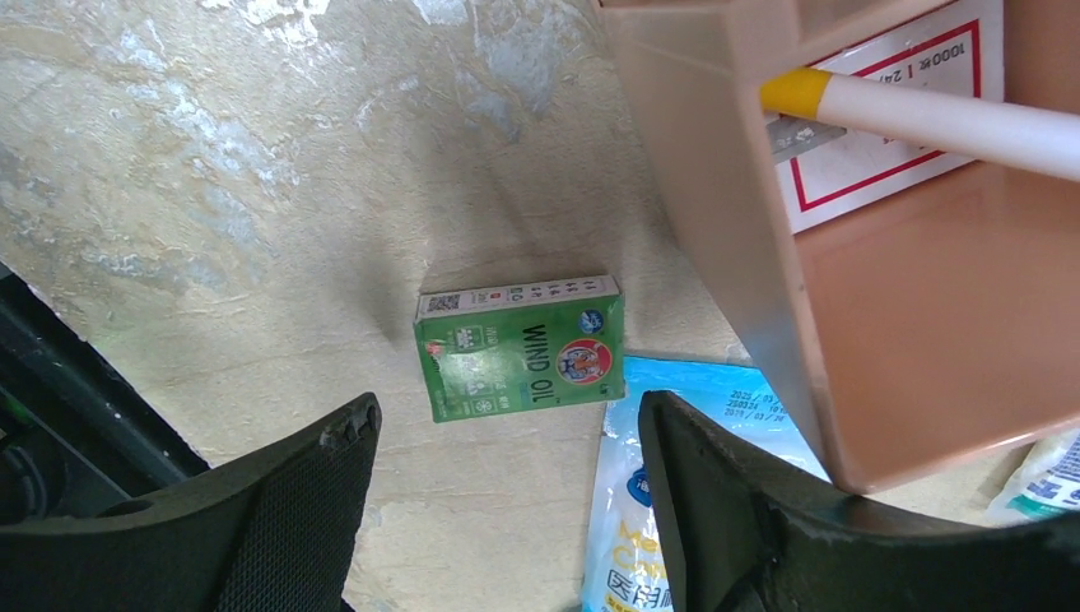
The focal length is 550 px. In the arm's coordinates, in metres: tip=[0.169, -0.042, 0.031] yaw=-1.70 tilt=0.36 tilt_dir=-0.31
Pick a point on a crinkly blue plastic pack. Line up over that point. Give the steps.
Crinkly blue plastic pack: pixel (725, 389)
Where the gripper would land: (519, 392)
Gap right in the image ≈ 0.066 m
Gap up in the image ≈ -0.012 m
Image right, in the arm's axes = (cos(yaw), sin(yaw)) = (cos(-1.70), sin(-1.70)) = (-0.129, -0.992)
Image up, in the arm's axes = (-sin(yaw), cos(yaw)) = (0.992, -0.129)
Move = gap right · image right + gap up · image up = 0.066 · (-0.129, -0.992) + (-0.012) · (0.992, -0.129) = (-0.020, -0.064) m
New position = tip + move = (0.169, -0.042) + (-0.020, -0.064) = (0.149, -0.106) m
Length of the move = √((-0.020)² + (-0.064)²) = 0.067 m
Already lined up (within 0.02 m)? 0.067 ≥ 0.02, so no
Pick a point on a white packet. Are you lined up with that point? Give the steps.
White packet: pixel (1041, 491)
Where the gripper would land: (519, 392)
Gap right in the image ≈ 0.188 m
Gap up in the image ≈ -0.055 m
Image right, in the arm's axes = (cos(yaw), sin(yaw)) = (cos(-1.70), sin(-1.70)) = (-0.129, -0.992)
Image up, in the arm's axes = (-sin(yaw), cos(yaw)) = (0.992, -0.129)
Move = gap right · image right + gap up · image up = 0.188 · (-0.129, -0.992) + (-0.055) · (0.992, -0.129) = (-0.079, -0.179) m
New position = tip + move = (0.169, -0.042) + (-0.079, -0.179) = (0.090, -0.221) m
Length of the move = √((-0.079)² + (-0.179)²) = 0.196 m
Lined up (within 0.02 m)? 0.196 ≥ 0.02, so no
